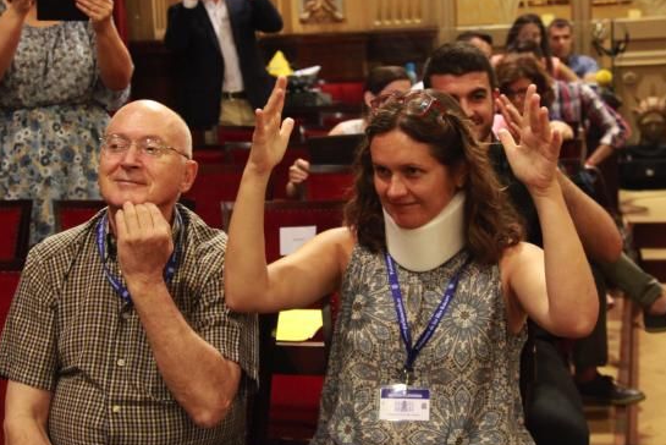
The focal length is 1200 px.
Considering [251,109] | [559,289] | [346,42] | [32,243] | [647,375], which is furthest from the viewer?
[346,42]

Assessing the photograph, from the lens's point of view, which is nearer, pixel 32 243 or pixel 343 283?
pixel 343 283

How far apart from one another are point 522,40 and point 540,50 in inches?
5.9

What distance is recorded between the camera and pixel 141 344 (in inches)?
85.4

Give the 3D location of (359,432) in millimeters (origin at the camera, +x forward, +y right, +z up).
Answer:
(2163, 48, -375)

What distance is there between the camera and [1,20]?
10.6 ft

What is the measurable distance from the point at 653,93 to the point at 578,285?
722 centimetres

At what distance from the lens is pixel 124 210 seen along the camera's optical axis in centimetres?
208

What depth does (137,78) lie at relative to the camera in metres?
6.87

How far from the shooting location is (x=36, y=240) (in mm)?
3480

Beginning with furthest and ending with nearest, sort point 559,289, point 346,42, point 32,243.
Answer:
point 346,42, point 32,243, point 559,289

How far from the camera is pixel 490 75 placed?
10.4 ft

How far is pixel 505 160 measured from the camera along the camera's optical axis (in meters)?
2.94

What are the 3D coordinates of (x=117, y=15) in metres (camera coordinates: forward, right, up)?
(6.58, -1.18, 1.14)

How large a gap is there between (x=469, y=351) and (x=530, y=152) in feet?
1.21

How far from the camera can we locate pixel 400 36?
355 inches

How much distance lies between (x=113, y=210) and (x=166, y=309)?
274mm

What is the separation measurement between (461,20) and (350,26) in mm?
925

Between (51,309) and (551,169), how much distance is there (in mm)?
943

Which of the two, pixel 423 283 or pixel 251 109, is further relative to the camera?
pixel 251 109

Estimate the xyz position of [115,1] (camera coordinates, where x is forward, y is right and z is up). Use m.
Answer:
(6.66, -1.21, 1.23)

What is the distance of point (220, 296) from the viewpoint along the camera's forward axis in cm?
221

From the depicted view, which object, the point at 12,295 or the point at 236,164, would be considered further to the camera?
the point at 236,164
